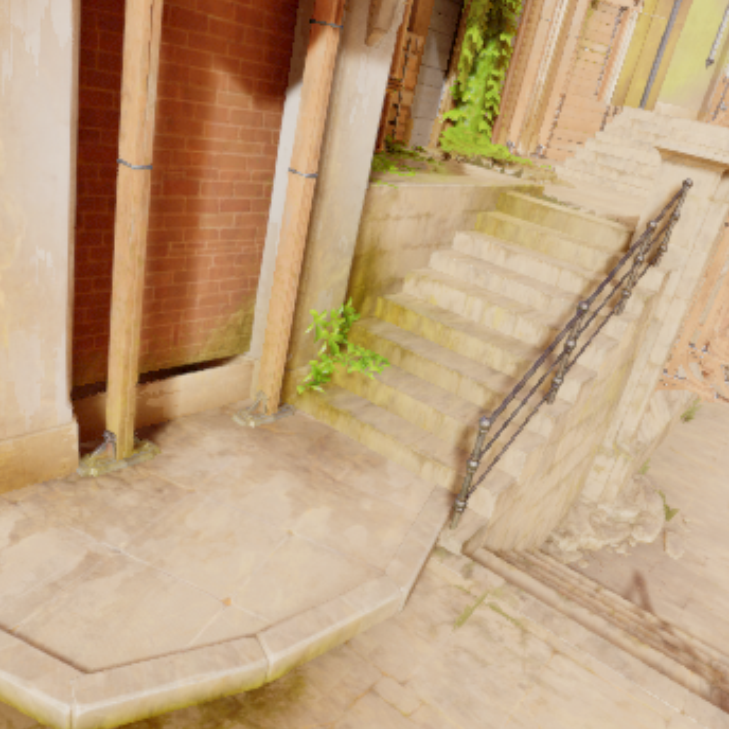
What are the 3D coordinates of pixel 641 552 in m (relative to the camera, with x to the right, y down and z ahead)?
(3.45, 2.35, 8.28)

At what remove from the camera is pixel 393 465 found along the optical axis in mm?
5998

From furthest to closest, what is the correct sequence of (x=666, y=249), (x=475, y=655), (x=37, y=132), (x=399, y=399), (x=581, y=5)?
(x=581, y=5), (x=666, y=249), (x=399, y=399), (x=475, y=655), (x=37, y=132)

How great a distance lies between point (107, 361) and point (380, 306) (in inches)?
121

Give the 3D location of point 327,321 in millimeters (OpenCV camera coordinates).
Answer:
(-347, -408, 6555)

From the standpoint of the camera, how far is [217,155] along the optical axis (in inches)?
211

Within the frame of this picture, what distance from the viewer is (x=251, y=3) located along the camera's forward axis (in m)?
5.06

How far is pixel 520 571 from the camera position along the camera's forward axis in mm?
5498

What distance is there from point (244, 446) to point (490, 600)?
2387 millimetres

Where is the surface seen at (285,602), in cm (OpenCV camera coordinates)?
(-49, 150, 422)

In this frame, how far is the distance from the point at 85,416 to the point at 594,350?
4.65 m

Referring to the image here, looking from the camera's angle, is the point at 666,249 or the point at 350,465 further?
the point at 666,249

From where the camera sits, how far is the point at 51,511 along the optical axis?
15.0 feet

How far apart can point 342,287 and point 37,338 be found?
2.87 m

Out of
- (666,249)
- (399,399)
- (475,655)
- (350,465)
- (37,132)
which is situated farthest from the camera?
(666,249)

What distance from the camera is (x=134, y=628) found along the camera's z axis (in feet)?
12.6

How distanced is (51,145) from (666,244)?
244 inches

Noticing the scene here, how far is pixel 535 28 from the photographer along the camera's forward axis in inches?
571

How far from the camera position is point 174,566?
433cm

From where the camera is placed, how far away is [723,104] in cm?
2027

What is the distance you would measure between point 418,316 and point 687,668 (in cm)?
403

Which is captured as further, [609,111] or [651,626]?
[609,111]

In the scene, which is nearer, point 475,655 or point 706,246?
point 475,655
